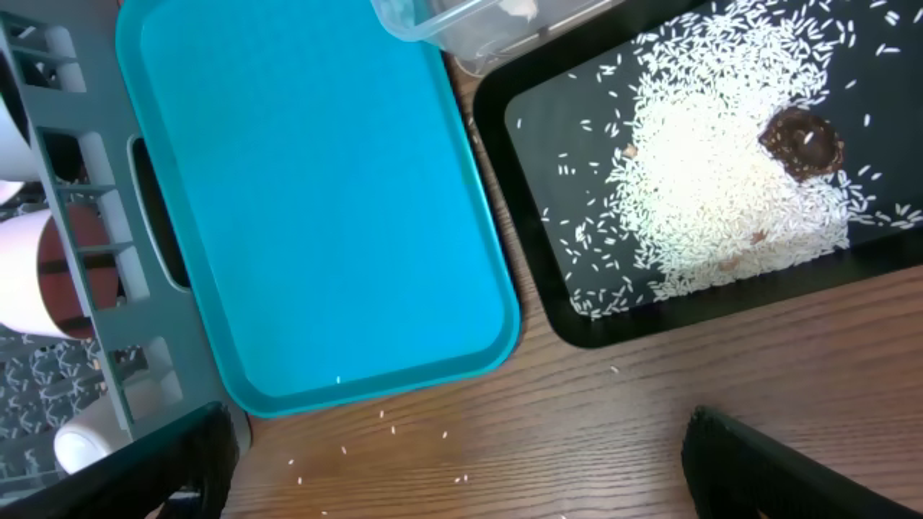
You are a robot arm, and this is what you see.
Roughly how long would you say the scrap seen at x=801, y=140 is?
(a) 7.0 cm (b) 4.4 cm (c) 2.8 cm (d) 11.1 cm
(b) 4.4 cm
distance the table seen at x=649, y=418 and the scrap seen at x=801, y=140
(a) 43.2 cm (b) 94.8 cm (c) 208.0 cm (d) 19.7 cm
(d) 19.7 cm
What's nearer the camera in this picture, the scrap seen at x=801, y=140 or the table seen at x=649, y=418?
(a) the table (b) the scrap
(b) the scrap
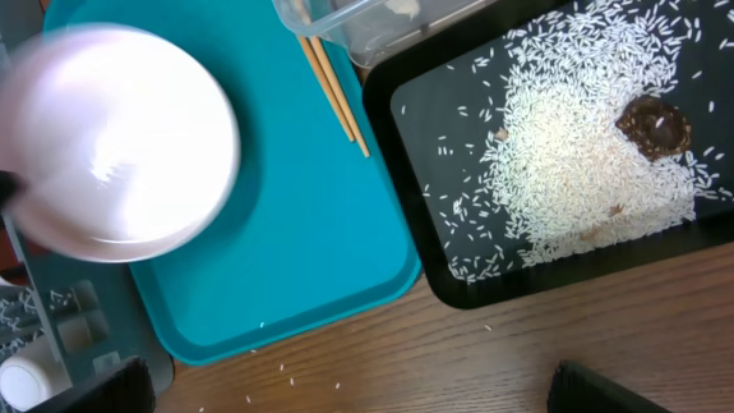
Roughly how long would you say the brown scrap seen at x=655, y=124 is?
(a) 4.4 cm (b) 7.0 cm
(a) 4.4 cm
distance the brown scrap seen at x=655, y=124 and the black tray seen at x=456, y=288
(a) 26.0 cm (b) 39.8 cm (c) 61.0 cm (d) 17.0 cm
(d) 17.0 cm
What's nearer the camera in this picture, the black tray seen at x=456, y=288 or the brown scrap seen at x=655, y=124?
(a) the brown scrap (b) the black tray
(a) the brown scrap
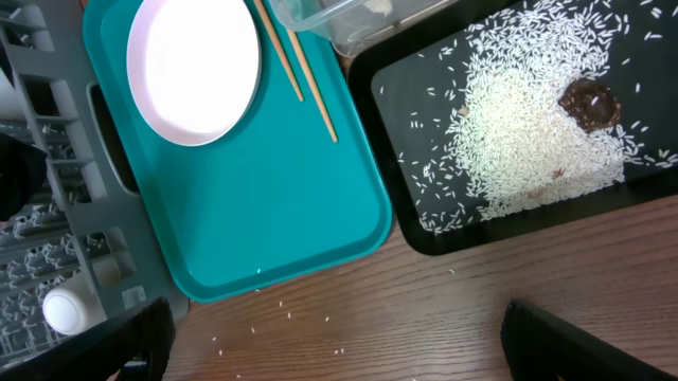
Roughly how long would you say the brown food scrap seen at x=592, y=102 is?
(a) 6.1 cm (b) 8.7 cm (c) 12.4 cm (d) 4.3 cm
(d) 4.3 cm
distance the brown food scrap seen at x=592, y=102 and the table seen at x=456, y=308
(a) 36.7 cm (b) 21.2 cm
(b) 21.2 cm
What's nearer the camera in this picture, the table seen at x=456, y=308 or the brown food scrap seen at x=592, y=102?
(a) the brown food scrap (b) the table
(a) the brown food scrap
